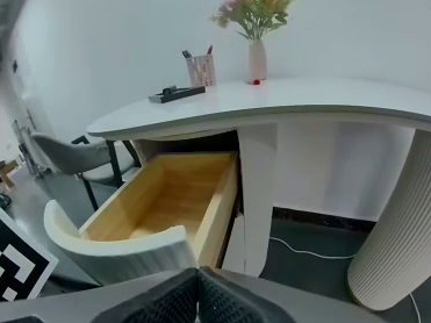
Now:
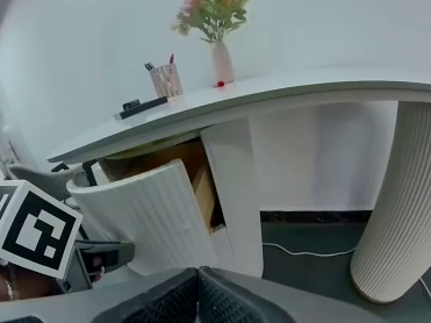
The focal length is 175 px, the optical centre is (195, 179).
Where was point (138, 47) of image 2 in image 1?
[174, 31]
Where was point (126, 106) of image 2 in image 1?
[165, 91]
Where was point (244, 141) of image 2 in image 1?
[271, 140]
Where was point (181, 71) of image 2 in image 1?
[216, 61]
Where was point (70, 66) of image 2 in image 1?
[101, 42]
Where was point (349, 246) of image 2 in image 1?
[348, 252]
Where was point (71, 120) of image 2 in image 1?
[96, 95]
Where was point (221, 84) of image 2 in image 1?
[256, 82]
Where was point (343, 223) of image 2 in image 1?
[347, 230]
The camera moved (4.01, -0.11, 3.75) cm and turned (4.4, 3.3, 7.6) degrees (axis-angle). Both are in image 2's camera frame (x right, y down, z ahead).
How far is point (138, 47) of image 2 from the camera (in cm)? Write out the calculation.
In image 1: (174, 31)
Lens distortion: too large to triangulate
Depth by eye ~ 70.9 cm
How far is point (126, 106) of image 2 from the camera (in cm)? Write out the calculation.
In image 1: (165, 91)
Lens distortion: too large to triangulate
Depth by eye ~ 37.4 cm
